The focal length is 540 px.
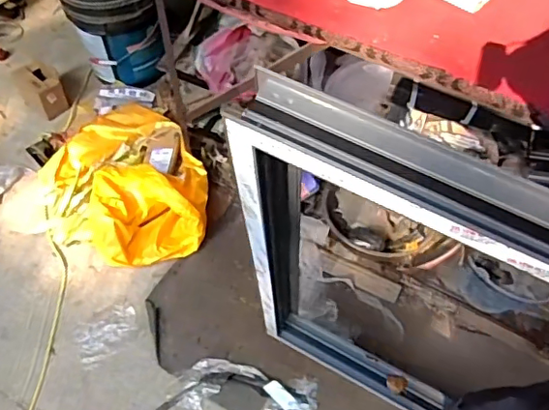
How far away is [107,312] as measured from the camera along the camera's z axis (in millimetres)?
1695

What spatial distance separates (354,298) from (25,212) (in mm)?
1185

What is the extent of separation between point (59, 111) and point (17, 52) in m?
0.56

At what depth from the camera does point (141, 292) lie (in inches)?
67.76

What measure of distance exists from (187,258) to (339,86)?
80.3 centimetres

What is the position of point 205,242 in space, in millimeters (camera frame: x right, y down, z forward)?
(-231, 125, 1811)

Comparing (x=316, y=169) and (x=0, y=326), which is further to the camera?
(x=0, y=326)

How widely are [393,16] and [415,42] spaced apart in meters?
0.10

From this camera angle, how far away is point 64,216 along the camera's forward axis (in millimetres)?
1883

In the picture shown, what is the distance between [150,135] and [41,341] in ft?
2.60

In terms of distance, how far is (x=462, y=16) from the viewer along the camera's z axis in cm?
122.8

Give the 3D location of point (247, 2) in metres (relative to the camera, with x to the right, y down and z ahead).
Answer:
(-0.063, -0.468, 1.251)

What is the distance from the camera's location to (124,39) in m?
2.11

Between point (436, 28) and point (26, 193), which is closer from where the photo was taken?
point (436, 28)

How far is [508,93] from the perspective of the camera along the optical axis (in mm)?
1065

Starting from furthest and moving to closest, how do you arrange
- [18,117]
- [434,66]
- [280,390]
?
1. [18,117]
2. [280,390]
3. [434,66]

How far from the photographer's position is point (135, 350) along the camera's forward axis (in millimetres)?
1606

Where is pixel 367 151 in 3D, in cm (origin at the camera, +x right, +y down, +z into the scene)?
(9.7, -5.6, 56.3)

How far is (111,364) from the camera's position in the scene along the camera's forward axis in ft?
5.24

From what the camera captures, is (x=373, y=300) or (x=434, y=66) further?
(x=373, y=300)

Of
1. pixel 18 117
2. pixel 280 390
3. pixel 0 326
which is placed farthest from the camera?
pixel 18 117

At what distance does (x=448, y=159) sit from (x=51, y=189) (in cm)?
168.5

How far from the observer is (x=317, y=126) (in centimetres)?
57.8
